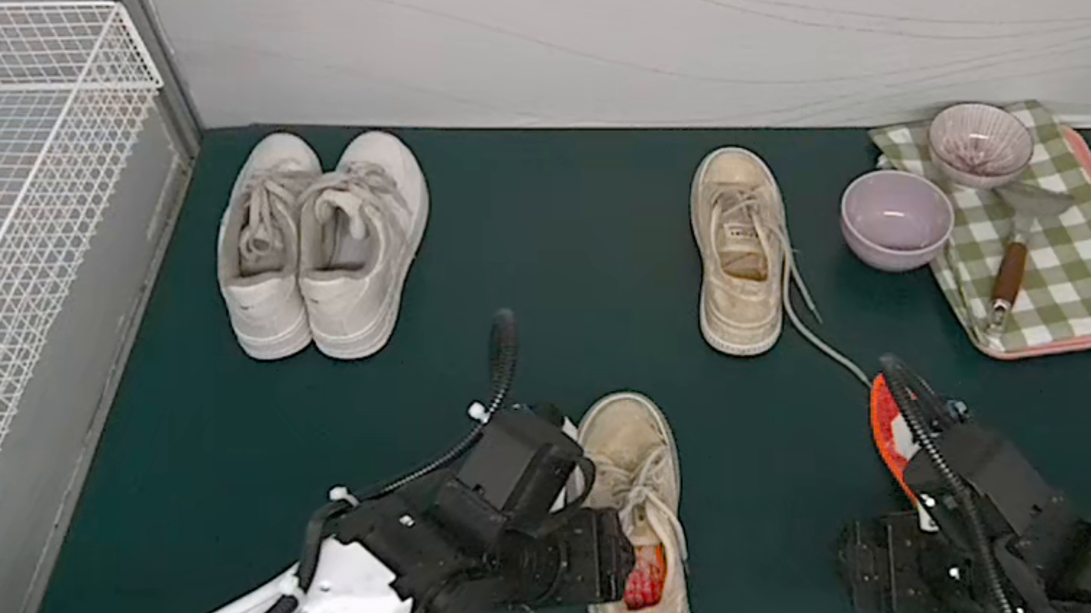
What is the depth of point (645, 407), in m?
0.960
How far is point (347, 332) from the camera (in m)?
1.011
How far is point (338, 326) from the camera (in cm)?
100.3
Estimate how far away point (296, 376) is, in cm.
103.9
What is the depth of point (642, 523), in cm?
85.0
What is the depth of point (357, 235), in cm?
104.0
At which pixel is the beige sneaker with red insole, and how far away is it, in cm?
(736, 194), 107.9 cm
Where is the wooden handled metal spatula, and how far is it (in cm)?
(1030, 209), 113.6 cm
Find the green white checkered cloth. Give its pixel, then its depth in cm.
(1061, 280), 110.2 cm
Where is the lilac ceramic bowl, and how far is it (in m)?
(893, 219), 1.125 m
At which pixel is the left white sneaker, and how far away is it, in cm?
(260, 251), 104.0 cm
